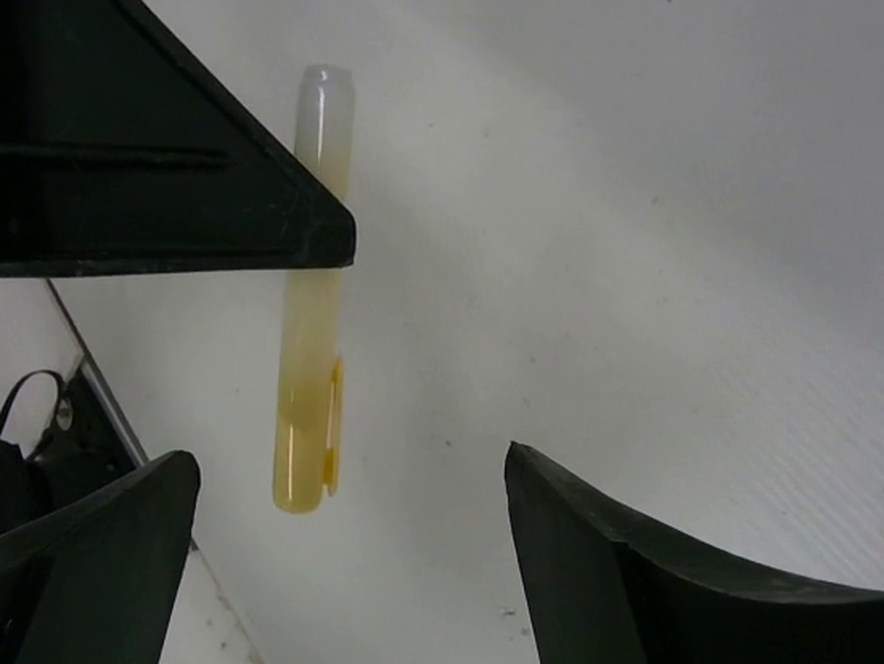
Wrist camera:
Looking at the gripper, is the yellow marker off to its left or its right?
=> left
